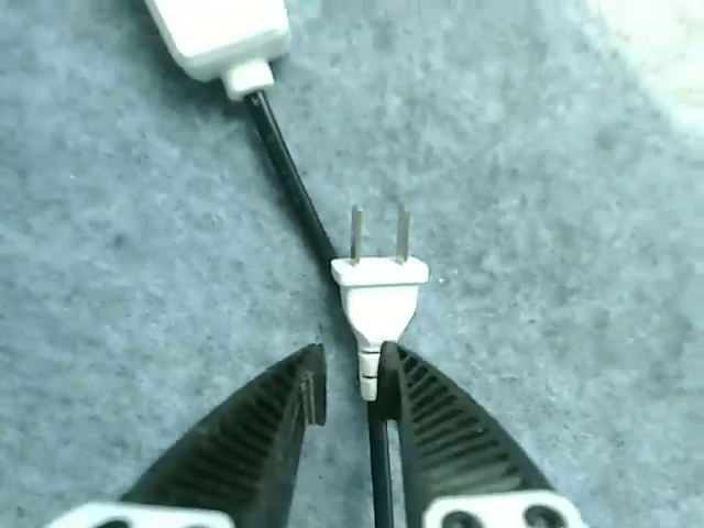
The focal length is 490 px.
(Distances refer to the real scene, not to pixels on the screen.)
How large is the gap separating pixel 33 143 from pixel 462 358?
0.411 ft

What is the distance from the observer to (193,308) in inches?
5.23

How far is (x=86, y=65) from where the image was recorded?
123mm

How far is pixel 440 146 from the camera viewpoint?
13.3 cm

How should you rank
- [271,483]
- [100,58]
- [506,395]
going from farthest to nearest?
[506,395]
[100,58]
[271,483]

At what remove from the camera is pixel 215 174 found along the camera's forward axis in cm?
12.9

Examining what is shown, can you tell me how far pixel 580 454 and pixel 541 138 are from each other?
0.306ft

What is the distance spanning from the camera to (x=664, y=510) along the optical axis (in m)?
0.154

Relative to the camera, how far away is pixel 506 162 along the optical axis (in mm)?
134

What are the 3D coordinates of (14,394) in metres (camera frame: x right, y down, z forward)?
(-0.092, 0.034, 0.131)

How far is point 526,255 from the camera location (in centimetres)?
13.8

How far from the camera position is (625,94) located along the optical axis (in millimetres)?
136

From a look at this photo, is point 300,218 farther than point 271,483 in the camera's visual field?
Yes

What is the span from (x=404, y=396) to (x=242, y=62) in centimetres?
8.5

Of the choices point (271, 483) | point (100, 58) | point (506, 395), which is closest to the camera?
point (271, 483)

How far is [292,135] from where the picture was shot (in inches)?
5.11

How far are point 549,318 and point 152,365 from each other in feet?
0.362

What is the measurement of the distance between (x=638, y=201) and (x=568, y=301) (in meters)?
0.034

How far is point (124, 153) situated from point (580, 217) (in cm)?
12.2

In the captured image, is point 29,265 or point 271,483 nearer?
point 271,483

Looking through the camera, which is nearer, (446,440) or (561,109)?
(446,440)

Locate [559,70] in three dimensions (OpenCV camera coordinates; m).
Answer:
(0.052, -0.052, 0.133)

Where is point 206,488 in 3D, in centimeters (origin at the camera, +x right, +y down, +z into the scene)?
(-2.5, 3.6, 8.0)
